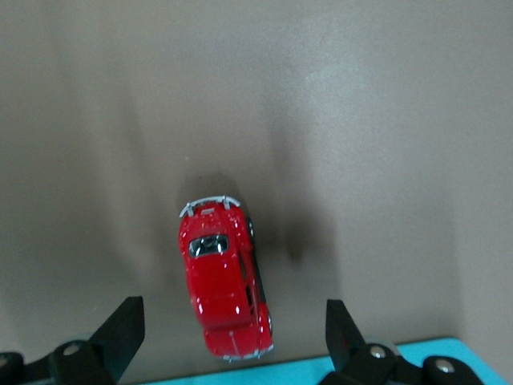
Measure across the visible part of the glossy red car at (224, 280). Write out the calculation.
True size ~ 10.3 cm
Endpoints: (208, 197), (240, 358)
Size in the image = sqrt((240 - 208)**2 + (358 - 197)**2) = 164 px
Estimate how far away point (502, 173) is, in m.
0.192
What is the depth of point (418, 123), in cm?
18.9
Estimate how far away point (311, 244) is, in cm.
20.9
